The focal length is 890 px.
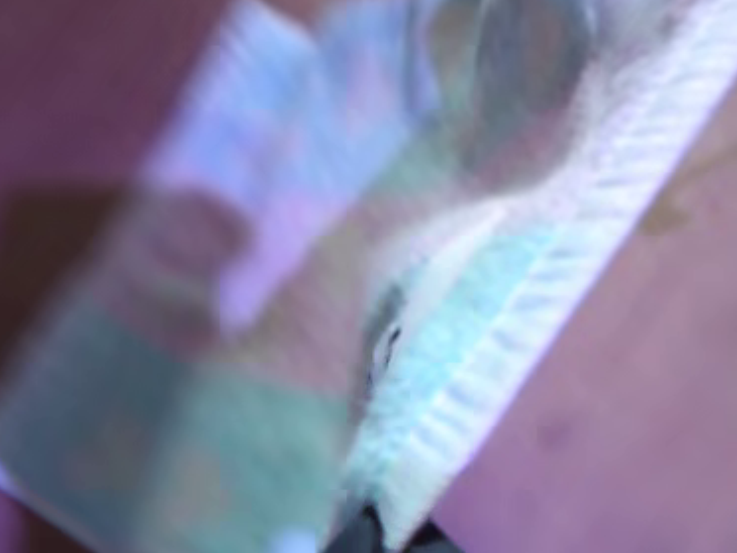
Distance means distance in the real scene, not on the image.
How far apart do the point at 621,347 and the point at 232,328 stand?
168mm

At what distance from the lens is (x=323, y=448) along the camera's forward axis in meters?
0.37

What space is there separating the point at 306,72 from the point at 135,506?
20.3cm

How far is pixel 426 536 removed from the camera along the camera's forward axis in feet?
0.39

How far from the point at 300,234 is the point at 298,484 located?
0.11m

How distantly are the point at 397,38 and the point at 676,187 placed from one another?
14.3 cm

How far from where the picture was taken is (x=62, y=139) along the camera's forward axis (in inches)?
15.45

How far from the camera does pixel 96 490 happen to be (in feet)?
1.17

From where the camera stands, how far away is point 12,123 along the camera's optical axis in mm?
392

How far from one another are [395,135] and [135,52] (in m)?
0.12

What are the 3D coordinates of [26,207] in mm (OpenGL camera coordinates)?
(-145, 29, -383)

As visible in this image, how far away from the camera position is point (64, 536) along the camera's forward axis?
0.35 metres

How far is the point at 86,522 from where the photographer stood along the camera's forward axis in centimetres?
35.2

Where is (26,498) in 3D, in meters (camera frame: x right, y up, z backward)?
(-0.136, -0.089, -0.352)

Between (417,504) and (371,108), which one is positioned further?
(371,108)

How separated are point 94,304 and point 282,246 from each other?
0.08m

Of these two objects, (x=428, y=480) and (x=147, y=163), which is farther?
(x=147, y=163)

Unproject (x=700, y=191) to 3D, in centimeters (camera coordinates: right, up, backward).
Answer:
(15.0, 3.8, -41.1)

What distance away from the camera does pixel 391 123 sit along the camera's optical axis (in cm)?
40.6

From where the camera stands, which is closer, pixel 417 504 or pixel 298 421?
pixel 417 504

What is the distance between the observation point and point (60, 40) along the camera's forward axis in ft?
1.32
